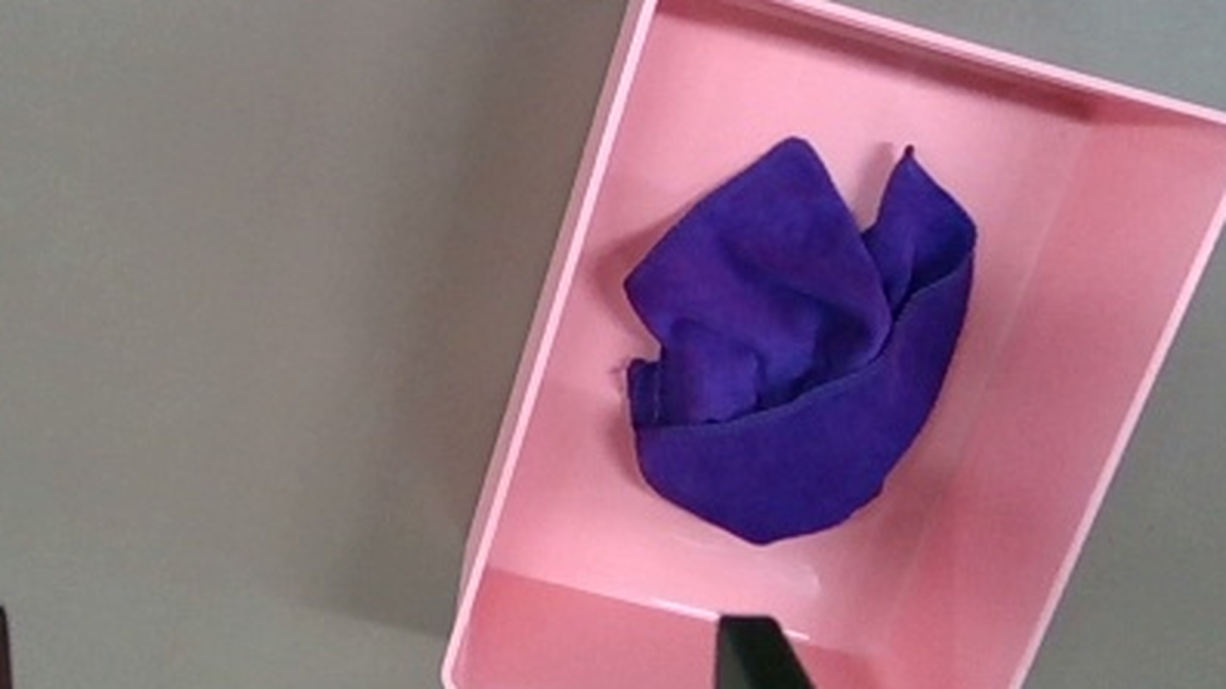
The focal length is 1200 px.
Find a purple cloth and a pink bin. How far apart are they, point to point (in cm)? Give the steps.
Purple cloth: pixel (807, 325), depth ≈ 54.9 cm
Pink bin: pixel (1097, 186), depth ≈ 54.0 cm
Gap in the image plane ≈ 14.5 cm
Depth gap = 54.9 - 54.0 = 0.9 cm
Total distance = √(gap in the image plane² + depth gap²) = √(14.5² + 0.9²) = 14.5 cm
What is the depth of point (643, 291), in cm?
55.1
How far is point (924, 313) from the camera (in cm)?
55.1
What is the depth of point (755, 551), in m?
0.61
